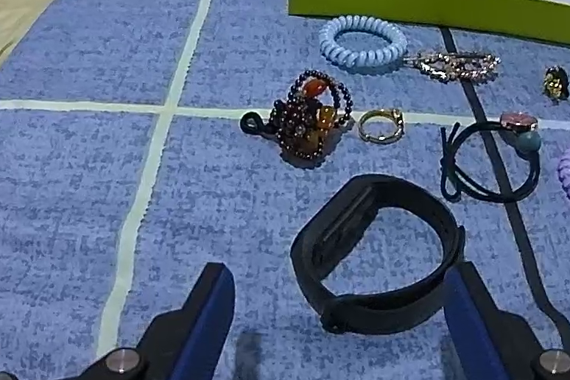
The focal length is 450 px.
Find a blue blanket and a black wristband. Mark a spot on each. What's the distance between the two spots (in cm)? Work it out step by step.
Blue blanket: pixel (79, 201), depth ≈ 17.5 cm
Black wristband: pixel (345, 218), depth ≈ 16.7 cm
Offset in the image plane ≈ 11.6 cm
Depth offset = 17.5 − 16.7 = 0.8 cm
Straight-line distance = √(offset in the image plane² + depth offset²) = √(11.6² + 0.8²) = 11.6 cm
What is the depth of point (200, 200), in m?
0.18
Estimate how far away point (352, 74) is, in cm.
24.7
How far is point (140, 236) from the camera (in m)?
0.17
